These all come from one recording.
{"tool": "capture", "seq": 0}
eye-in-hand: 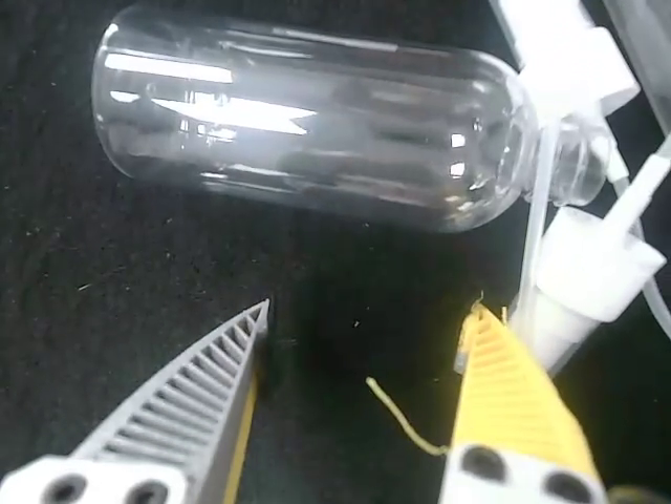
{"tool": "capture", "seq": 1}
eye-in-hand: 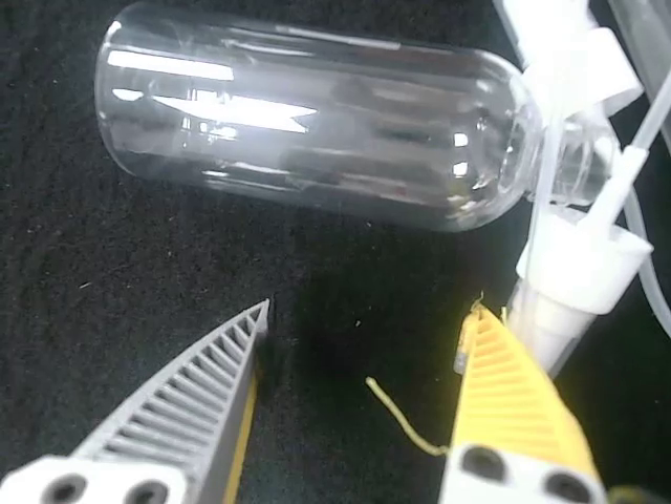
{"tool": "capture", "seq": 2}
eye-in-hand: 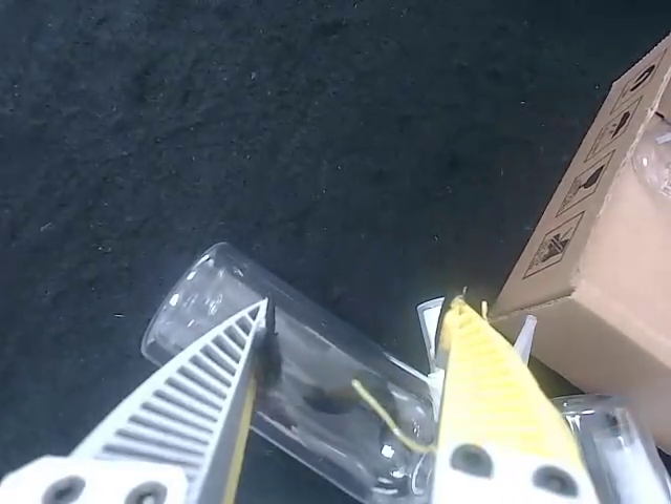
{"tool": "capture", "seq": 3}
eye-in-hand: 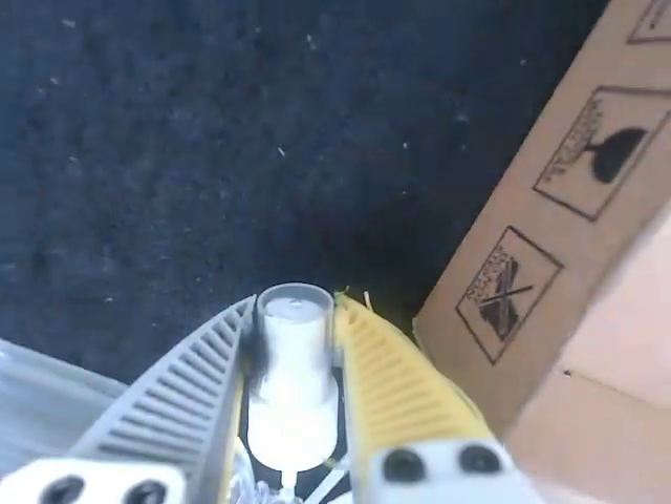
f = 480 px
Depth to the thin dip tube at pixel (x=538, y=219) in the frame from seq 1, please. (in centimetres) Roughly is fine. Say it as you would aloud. eleven centimetres
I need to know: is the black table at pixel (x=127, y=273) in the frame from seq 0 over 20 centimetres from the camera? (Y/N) N
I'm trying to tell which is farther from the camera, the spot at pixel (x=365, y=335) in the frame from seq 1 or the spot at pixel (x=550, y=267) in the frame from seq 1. the spot at pixel (x=365, y=335) in the frame from seq 1
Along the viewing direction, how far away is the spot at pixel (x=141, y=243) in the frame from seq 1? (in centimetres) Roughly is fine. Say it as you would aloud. fifteen centimetres
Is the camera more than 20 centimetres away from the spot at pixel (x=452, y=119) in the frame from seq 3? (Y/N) N
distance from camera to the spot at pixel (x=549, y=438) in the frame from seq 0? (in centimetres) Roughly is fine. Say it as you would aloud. eight centimetres
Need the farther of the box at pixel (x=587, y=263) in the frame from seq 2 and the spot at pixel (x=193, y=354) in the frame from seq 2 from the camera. the box at pixel (x=587, y=263) in the frame from seq 2
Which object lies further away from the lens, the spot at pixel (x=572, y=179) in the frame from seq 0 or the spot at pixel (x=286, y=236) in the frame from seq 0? the spot at pixel (x=286, y=236) in the frame from seq 0
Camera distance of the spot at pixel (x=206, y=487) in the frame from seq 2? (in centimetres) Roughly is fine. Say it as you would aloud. seven centimetres
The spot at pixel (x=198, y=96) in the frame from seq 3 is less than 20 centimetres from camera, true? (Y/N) Y
